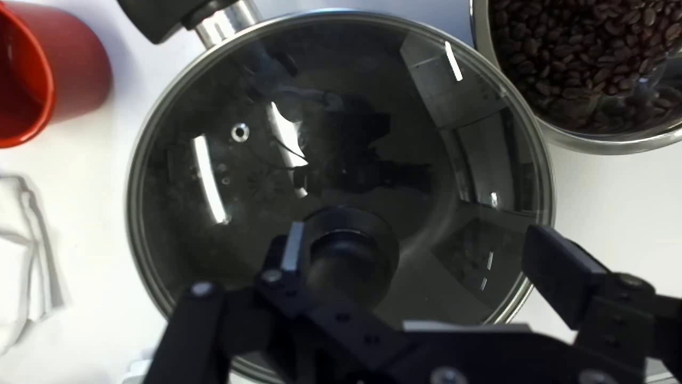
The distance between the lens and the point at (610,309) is 9.6 centimeters.
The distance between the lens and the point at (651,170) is 33.7 centimeters.
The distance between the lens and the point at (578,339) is 8.6 centimeters.
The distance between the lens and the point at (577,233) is 35.7 centimeters.
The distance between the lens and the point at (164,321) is 38.4 centimeters.
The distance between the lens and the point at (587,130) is 26.4 centimeters.
